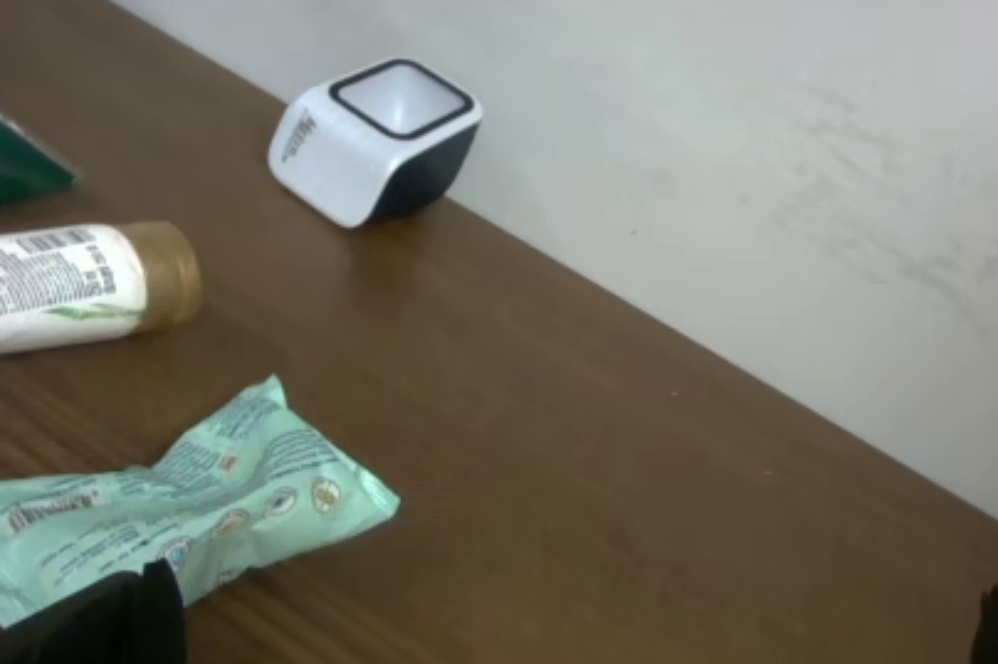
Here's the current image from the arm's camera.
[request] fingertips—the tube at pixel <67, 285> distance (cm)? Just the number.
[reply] 28.5
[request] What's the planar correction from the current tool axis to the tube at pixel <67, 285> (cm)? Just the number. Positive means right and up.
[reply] [-18.8, -3.9]
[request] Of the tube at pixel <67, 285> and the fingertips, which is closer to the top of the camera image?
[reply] the tube at pixel <67, 285>
